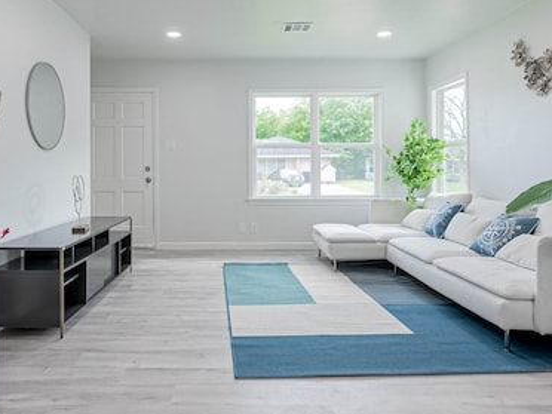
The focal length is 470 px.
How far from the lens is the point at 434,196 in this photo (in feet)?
18.6

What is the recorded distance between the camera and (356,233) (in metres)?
5.14

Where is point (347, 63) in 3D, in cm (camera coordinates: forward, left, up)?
(633, -95, 194)

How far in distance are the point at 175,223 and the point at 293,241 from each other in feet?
5.22

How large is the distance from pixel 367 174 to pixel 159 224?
2.91 m

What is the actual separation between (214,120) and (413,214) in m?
2.73

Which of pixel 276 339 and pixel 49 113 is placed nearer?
pixel 276 339

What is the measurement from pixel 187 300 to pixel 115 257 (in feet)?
3.41

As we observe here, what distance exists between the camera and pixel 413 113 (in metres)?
6.48

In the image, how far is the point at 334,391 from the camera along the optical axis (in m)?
2.42

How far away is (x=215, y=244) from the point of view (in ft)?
20.6

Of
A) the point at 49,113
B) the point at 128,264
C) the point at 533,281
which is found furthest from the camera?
the point at 128,264

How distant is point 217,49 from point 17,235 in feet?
11.1

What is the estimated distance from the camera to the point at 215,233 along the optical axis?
629cm

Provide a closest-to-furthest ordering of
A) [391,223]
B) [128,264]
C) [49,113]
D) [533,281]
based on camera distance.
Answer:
[533,281], [49,113], [128,264], [391,223]

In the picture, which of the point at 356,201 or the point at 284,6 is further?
the point at 356,201

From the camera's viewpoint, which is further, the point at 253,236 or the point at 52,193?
the point at 253,236

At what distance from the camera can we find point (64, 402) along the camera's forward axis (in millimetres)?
2163

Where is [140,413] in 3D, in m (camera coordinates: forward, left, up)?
(2.11, 0.61, -0.92)

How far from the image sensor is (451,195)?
5.31m

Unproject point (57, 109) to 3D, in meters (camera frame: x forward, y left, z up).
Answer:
(3.91, 1.94, 0.87)

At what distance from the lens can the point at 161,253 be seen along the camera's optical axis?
232 inches

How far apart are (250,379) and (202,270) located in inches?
99.6
